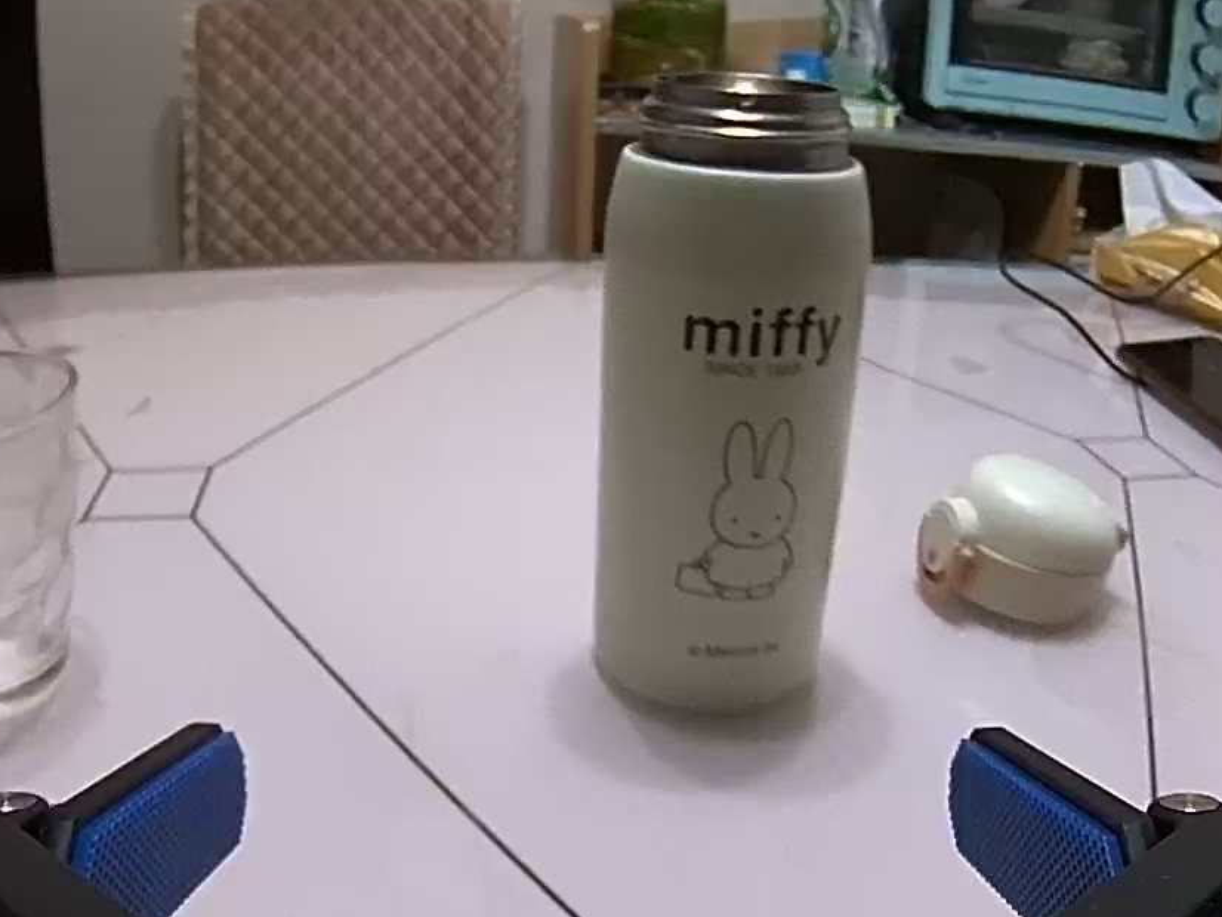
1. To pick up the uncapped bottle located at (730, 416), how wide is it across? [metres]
My estimate is 0.064 metres.
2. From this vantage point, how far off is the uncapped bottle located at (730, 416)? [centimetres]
26.1 centimetres or so.
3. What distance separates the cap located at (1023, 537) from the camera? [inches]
About 13.3 inches from the camera.
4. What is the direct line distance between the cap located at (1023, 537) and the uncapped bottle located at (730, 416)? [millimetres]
approx 135 millimetres
